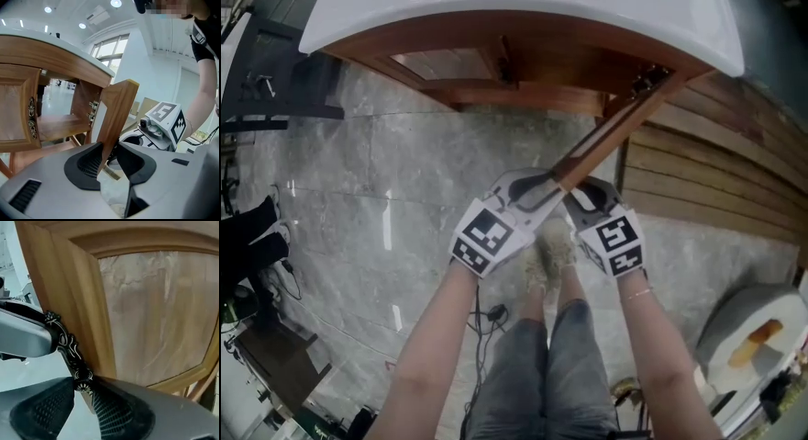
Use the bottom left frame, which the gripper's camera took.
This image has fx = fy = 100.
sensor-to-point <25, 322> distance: 6 centimetres
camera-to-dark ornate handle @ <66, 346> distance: 9 centimetres
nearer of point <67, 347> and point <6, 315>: Point <6, 315>
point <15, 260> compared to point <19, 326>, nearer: Point <19, 326>
